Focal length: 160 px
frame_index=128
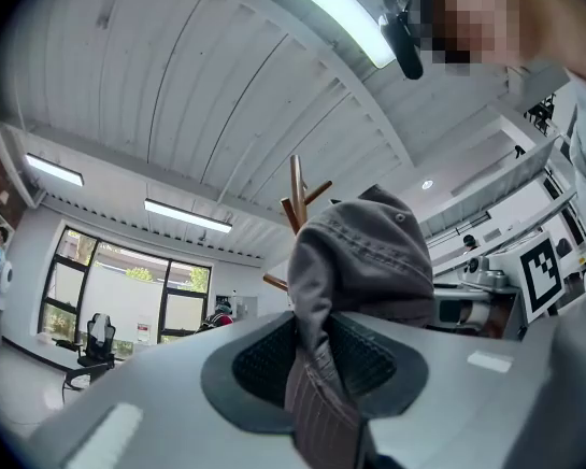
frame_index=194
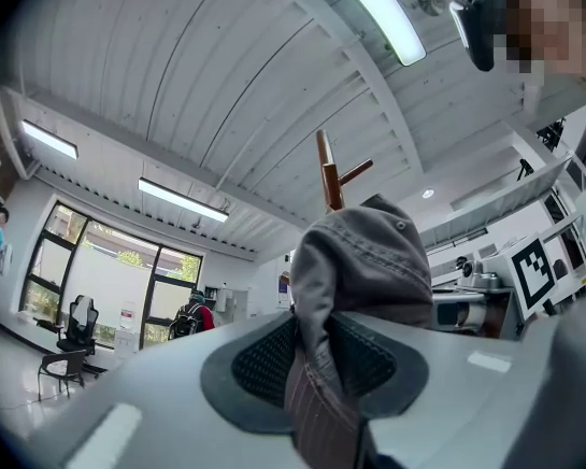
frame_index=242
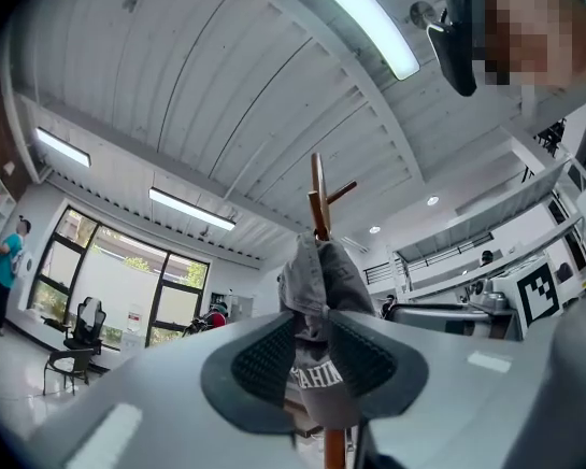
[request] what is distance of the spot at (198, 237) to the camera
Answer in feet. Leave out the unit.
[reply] 11.5
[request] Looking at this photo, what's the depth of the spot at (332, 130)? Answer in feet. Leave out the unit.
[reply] 4.7
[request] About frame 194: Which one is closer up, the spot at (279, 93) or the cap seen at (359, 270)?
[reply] cap seen at (359, 270)
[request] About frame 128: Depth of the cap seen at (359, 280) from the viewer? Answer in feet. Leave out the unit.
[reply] 0.3
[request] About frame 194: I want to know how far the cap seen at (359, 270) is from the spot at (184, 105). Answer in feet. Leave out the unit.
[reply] 6.5
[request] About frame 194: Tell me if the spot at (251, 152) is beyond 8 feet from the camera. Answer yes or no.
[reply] No.
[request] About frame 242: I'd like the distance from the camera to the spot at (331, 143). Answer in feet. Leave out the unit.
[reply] 5.1
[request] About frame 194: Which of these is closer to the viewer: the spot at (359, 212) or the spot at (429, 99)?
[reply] spot at (359, 212)
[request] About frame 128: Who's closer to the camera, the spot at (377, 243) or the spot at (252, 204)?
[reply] spot at (377, 243)
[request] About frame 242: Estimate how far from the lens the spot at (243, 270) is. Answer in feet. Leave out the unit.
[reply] 13.6
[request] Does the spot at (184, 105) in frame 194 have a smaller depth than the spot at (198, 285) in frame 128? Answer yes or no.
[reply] Yes.
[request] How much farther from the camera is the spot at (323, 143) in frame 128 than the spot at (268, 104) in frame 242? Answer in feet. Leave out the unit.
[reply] 1.2
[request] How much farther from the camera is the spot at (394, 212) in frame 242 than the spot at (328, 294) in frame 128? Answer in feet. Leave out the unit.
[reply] 6.3
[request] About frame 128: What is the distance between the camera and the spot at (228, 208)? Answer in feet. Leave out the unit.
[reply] 7.3
